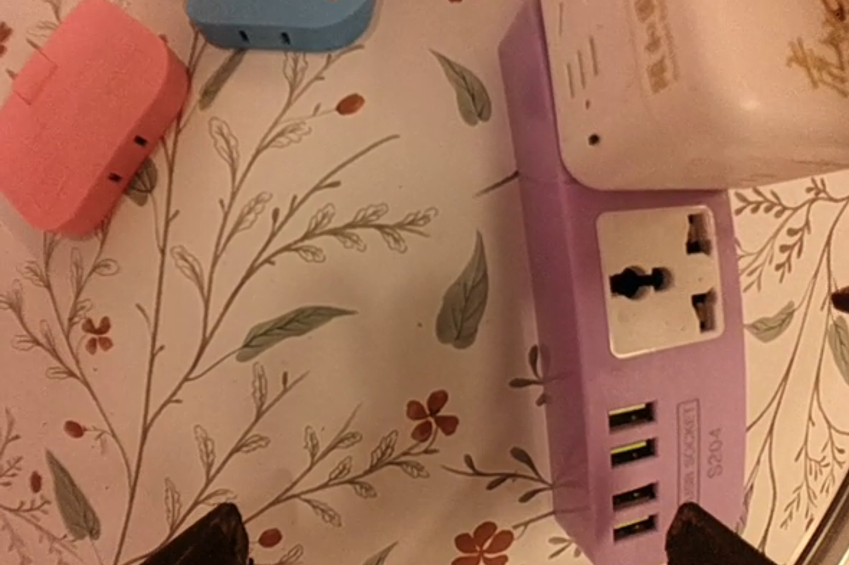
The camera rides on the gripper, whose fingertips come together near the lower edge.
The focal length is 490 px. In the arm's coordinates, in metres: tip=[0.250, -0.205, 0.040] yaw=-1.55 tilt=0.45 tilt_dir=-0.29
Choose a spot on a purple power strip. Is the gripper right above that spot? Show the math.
Purple power strip: pixel (688, 387)
Where the gripper would land: (436, 471)
Offset right in the picture: about 0.060 m
Offset up in the picture: about 0.028 m
Picture right, in the arm's axes = (cos(yaw), sin(yaw)) = (cos(-1.55), sin(-1.55)) = (0.021, -1.000)
Picture up, in the arm's axes = (-sin(yaw), cos(yaw)) = (1.000, 0.021)
Move = offset right * picture right + offset up * picture up = 0.060 * (0.021, -1.000) + 0.028 * (1.000, 0.021) = (0.029, -0.059) m
Target = tip + move = (0.250, -0.205) + (0.029, -0.059) = (0.279, -0.264) m
Distance to move = sqrt(0.029^2 + (-0.059)^2) = 0.066 m
Lined up (within 0.02 m)? 0.066 >= 0.02, so no
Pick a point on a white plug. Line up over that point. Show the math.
White plug: pixel (711, 68)
Where the gripper would land: (436, 471)
Offset right in the picture: about 0.025 m
Offset up in the picture: about 0.080 m
Picture right, in the arm's axes = (cos(yaw), sin(yaw)) = (cos(-1.55), sin(-1.55)) = (0.021, -1.000)
Picture up, in the arm's axes = (-sin(yaw), cos(yaw)) = (1.000, 0.021)
Move = offset right * picture right + offset up * picture up = 0.025 * (0.021, -1.000) + 0.080 * (1.000, 0.021) = (0.081, -0.023) m
Target = tip + move = (0.250, -0.205) + (0.081, -0.023) = (0.331, -0.228) m
Distance to move = sqrt(0.081^2 + (-0.023)^2) = 0.084 m
Already lined up (within 0.02 m)? 0.084 >= 0.02, so no
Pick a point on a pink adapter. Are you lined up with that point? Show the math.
Pink adapter: pixel (97, 97)
Where the gripper would land: (436, 471)
Offset right in the picture: about -0.097 m
Offset up in the picture: about 0.106 m
Picture right, in the arm's axes = (cos(yaw), sin(yaw)) = (cos(-1.55), sin(-1.55)) = (0.021, -1.000)
Picture up, in the arm's axes = (-sin(yaw), cos(yaw)) = (1.000, 0.021)
Move = offset right * picture right + offset up * picture up = -0.097 * (0.021, -1.000) + 0.106 * (1.000, 0.021) = (0.104, 0.099) m
Target = tip + move = (0.250, -0.205) + (0.104, 0.099) = (0.354, -0.106) m
Distance to move = sqrt(0.104^2 + 0.099^2) = 0.144 m
Lined up (within 0.02 m)? 0.144 >= 0.02, so no
